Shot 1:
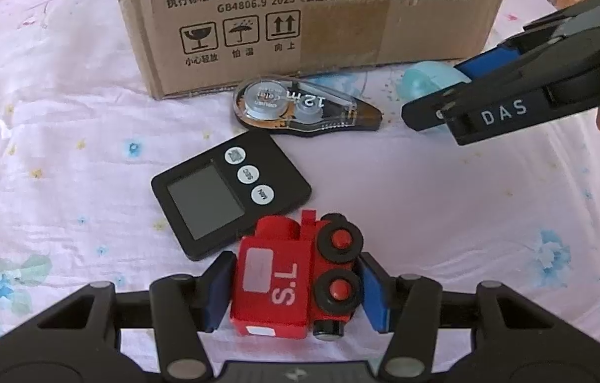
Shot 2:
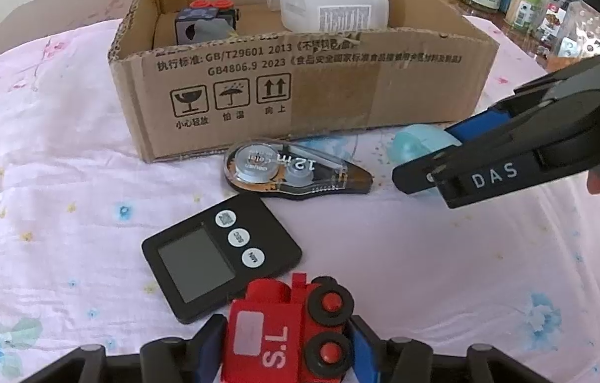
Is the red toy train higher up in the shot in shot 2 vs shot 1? no
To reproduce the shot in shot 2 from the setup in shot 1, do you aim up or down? up
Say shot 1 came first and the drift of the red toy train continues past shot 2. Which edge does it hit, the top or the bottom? the bottom
